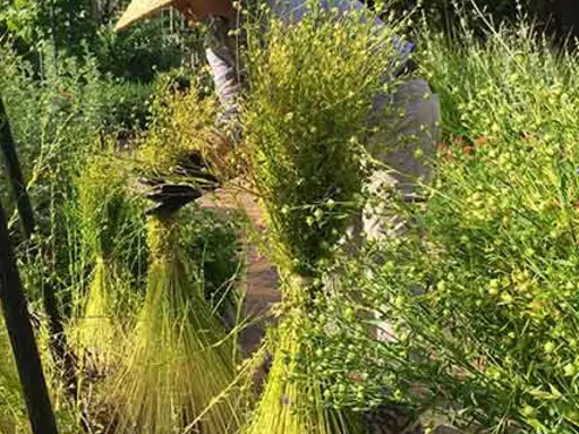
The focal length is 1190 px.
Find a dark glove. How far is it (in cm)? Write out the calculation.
Location: (180, 189)
Edge pixels: (146, 211), (206, 169)
Span in the image = sqrt((206 - 146)^2 + (211 - 169)^2) = 73 px
True span ≈ 15.8 cm
Depth = focal length * true span / span in the image = 1190 * 15.8 / 73 = 257.6 cm
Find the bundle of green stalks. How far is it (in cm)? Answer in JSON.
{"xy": [175, 340], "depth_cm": 262.9}
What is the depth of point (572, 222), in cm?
176.4
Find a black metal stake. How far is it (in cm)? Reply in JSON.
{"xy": [30, 231], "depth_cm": 246.0}
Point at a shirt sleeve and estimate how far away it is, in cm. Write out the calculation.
Location: (226, 90)
Edge pixels: (211, 49), (236, 135)
Span in the image = sqrt((236 - 211)^2 + (135 - 49)^2) = 90 px
True span ≈ 20.7 cm
Depth = focal length * true span / span in the image = 1190 * 20.7 / 90 = 273.7 cm
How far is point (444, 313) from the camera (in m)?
1.84
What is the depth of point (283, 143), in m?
2.05
